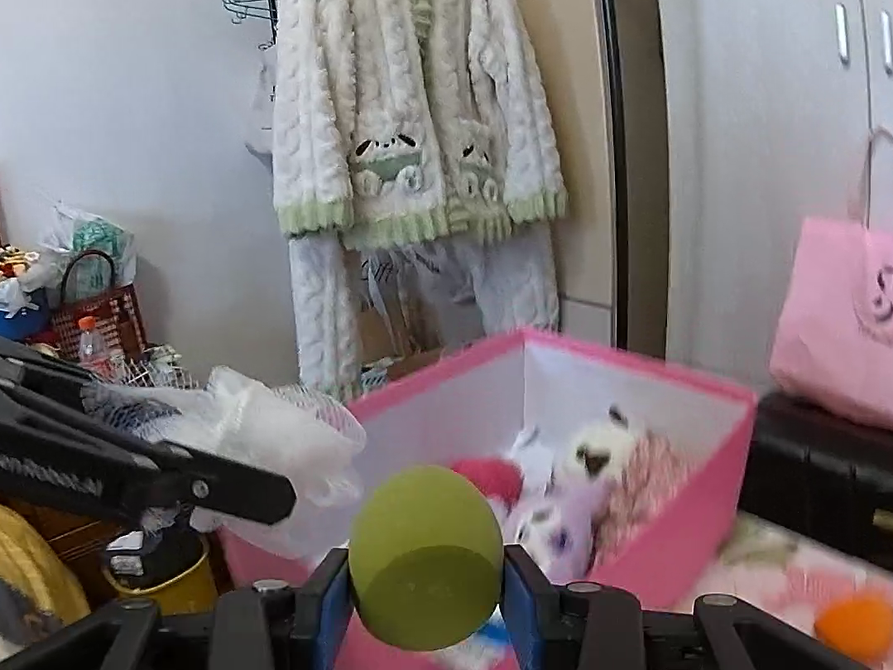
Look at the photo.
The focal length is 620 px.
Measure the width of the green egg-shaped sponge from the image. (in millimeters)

33 millimetres

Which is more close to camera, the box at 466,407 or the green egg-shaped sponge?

The green egg-shaped sponge

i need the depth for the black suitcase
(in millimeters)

663 millimetres

